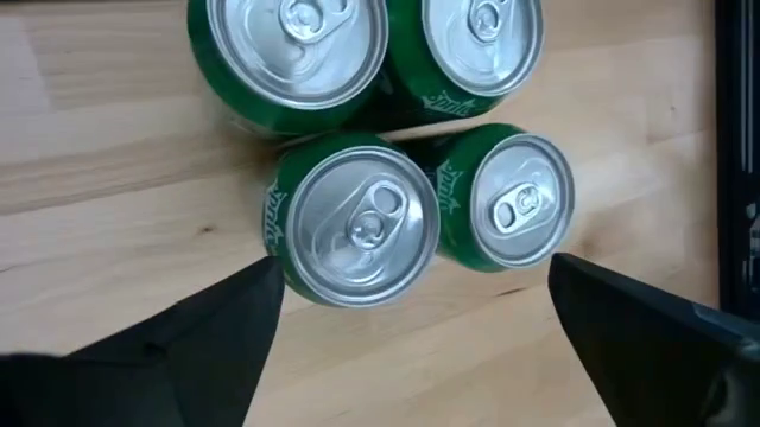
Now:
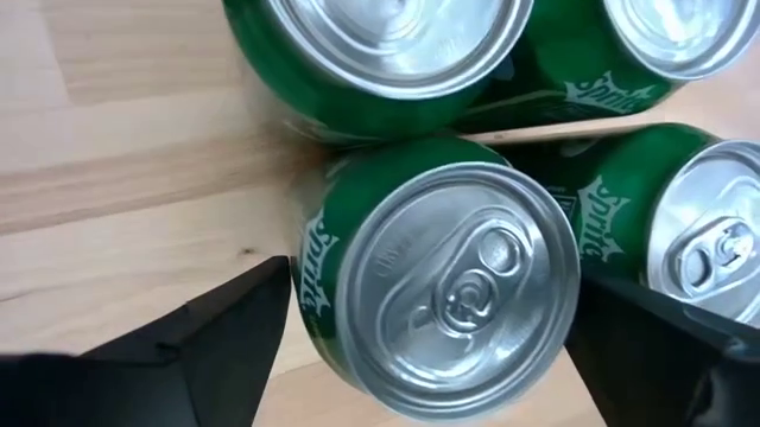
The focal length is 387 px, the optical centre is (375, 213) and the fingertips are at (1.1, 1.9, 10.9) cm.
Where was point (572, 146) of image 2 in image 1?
[440, 138]
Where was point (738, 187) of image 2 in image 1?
[530, 164]
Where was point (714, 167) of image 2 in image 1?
[516, 151]
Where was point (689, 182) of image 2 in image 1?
[499, 160]
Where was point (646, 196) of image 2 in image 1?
[472, 170]
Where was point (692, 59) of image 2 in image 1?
[497, 82]
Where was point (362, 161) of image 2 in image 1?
[298, 150]
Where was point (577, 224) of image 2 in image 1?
[436, 191]
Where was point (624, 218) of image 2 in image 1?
[460, 185]
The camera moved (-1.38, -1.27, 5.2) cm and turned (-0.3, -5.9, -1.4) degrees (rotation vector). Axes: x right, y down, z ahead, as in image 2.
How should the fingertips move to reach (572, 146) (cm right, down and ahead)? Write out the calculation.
Same point in image 1: (440, 138)
Lens distortion: small
Without the rotation = (440, 138) rotated by (0.3, 5.9, 1.4) degrees = (484, 136)
Disparity in x = 484 - 572 = -88 px
Pixels from centre = 484 - 375 = 109 px
Depth = (focal length × move right - pixels from centre × move ahead) / disparity = (387 × (-1.38) - 109 × 5.2) / (-88) = (-534.06 - 566.8) / (-88) = -1100.86 / (-88) = 12.5 cm
Right of the camera = (x - centre x) × depth / focal length = (572 - 375) × 12.5 / 387 = 6.4 cm
Down from the camera = (y - centre y) × depth / focal length = (146 - 213) × 12.5 / 387 = -2.2 cm
Offset = (right, down, depth) - fingertips = (6.4, -2.2, 12.5) - (1.1, 1.9, 10.9) = (5.3, -4.1, 1.6) cm
Between the fingers? no
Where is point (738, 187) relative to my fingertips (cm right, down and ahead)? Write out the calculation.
Same point in image 1: (530, 164)
Lens distortion: small
Without the rotation = (530, 164) rotated by (0.3, 5.9, 1.4) degrees = (580, 164)
Disparity in x = 580 - 738 = -158 px
Pixels from centre = 580 - 375 = 205 px
Depth = (focal length × move right - pixels from centre × move ahead) / disparity = (387 × (-1.38) - 205 × 5.2) / (-158) = (-534.06 - 1066) / (-158) = -1600.06 / (-158) = 10.1 cm
Right of the camera = (x - centre x) × depth / focal length = (738 - 375) × 10.1 / 387 = 9.5 cm
Down from the camera = (y - centre y) × depth / focal length = (187 - 213) × 10.1 / 387 = -0.7 cm
Offset = (right, down, depth) - fingertips = (9.5, -0.7, 10.1) - (1.1, 1.9, 10.9) = (8.4, -2.6, -0.8) cm
Between the fingers? no
